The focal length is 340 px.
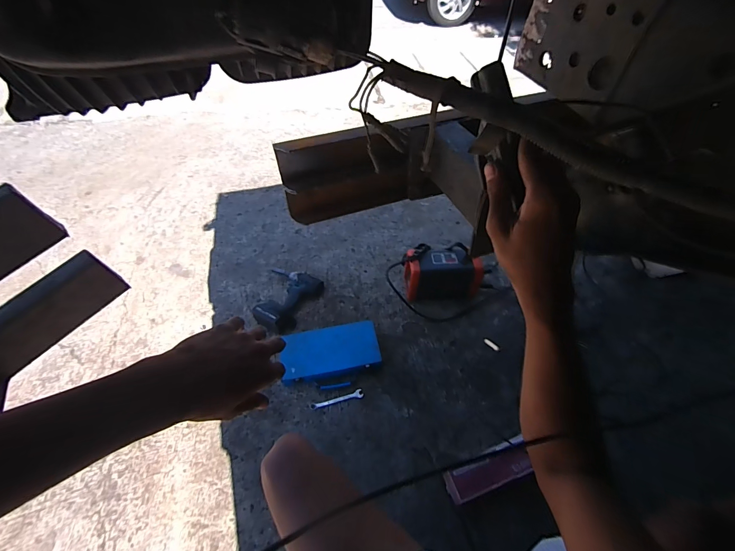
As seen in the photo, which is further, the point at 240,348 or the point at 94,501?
the point at 94,501

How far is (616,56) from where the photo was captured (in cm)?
31.5

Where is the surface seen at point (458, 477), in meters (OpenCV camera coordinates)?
(0.214, 0.477, 0.801)

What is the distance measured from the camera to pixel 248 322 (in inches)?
44.10

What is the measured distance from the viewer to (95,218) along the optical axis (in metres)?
1.38

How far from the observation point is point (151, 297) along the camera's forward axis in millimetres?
1157

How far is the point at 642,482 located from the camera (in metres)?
0.75

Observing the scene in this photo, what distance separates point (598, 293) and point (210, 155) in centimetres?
196.0

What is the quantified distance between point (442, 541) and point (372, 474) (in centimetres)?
20.1

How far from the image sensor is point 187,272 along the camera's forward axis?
48.93 inches

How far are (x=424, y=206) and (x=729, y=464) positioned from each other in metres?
1.17

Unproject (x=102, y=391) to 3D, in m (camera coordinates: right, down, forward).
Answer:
(-0.175, 0.077, 0.224)

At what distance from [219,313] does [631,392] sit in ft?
4.23

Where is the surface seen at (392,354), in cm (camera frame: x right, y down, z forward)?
(7.7, 24.2, 103.8)

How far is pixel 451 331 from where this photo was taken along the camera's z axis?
3.566 ft

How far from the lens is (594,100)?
0.34 metres

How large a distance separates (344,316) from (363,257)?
10.43 inches

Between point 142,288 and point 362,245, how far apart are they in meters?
0.79

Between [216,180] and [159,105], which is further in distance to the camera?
[159,105]

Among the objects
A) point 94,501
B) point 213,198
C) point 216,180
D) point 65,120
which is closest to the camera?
point 94,501

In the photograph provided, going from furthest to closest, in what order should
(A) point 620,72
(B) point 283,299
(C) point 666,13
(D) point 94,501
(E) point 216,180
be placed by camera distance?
(E) point 216,180 > (B) point 283,299 > (D) point 94,501 > (A) point 620,72 > (C) point 666,13

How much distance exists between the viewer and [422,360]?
1.03 metres

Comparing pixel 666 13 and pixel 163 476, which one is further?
pixel 163 476
